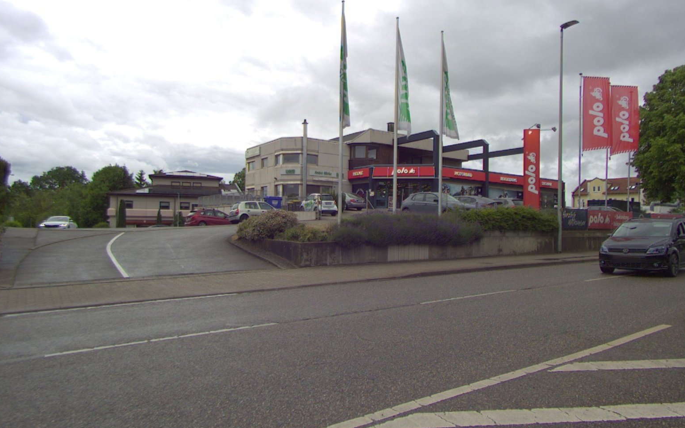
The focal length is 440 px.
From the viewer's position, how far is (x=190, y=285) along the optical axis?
960 centimetres

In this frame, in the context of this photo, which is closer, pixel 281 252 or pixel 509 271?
pixel 509 271

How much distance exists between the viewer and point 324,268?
1230 cm

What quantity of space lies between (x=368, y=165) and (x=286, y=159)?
7693mm

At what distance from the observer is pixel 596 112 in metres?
24.3

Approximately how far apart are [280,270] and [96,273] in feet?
14.7

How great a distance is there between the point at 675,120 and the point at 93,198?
3251 inches

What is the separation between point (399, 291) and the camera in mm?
9038

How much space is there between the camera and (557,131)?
21.0 meters

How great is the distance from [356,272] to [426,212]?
6.10 m

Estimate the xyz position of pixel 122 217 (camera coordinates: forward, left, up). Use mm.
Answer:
(61679, 31910, -474)

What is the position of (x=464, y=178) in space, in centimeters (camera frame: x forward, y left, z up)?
(4350, -1186, 333)

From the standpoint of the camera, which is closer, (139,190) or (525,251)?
(525,251)

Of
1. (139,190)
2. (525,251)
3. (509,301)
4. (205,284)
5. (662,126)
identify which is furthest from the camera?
(139,190)

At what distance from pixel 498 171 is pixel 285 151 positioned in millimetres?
22264

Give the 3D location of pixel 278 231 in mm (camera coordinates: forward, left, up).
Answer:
(15079, 2239, -588)

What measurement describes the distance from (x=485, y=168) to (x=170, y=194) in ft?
157

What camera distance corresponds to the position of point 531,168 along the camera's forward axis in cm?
2188

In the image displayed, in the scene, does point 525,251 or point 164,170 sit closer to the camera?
point 525,251

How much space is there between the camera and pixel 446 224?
54.1 feet

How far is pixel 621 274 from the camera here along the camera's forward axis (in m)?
11.9

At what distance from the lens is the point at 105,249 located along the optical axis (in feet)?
43.9

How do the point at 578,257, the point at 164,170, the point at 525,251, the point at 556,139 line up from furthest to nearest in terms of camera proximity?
the point at 164,170 > the point at 556,139 > the point at 525,251 > the point at 578,257
